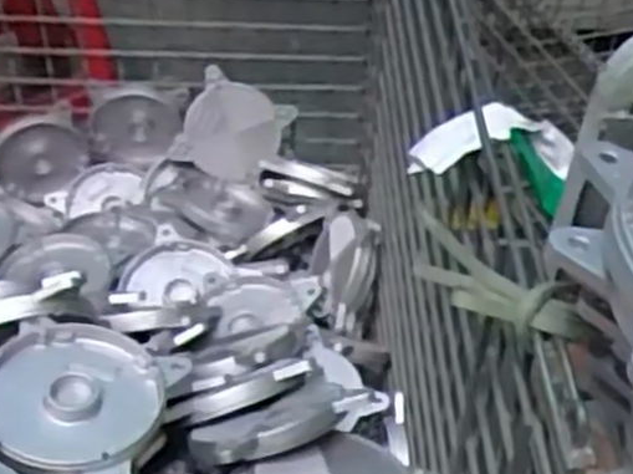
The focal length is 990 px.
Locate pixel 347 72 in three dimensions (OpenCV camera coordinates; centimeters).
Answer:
(4.3, -22.5, 136.8)

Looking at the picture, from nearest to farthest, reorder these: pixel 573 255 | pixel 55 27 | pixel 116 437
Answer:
pixel 573 255 → pixel 116 437 → pixel 55 27

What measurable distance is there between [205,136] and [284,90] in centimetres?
12.6

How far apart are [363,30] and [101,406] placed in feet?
2.358

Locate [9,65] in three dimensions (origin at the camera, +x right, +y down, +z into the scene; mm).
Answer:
(-419, -234, 1391)

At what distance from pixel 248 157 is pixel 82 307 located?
1.921 ft

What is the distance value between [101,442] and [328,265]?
529 mm

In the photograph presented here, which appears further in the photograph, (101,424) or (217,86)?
(217,86)

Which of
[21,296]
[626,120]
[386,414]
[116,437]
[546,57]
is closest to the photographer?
[626,120]

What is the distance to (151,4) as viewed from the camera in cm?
130.2

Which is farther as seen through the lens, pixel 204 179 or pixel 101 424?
pixel 204 179

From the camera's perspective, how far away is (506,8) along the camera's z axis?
155.1cm

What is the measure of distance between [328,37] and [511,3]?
366 millimetres

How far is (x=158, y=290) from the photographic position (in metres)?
1.159

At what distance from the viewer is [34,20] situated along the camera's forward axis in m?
1.340

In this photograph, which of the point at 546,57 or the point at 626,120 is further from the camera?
the point at 546,57

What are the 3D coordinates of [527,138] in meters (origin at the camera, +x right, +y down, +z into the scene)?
(0.142, -0.066, 0.663)

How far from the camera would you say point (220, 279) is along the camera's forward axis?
3.799 feet

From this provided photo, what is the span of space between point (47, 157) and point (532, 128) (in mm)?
928

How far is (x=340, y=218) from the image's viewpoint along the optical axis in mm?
1261

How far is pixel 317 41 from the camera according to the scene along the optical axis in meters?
1.338

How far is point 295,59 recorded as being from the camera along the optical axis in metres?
1.354

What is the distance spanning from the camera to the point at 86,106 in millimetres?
1415
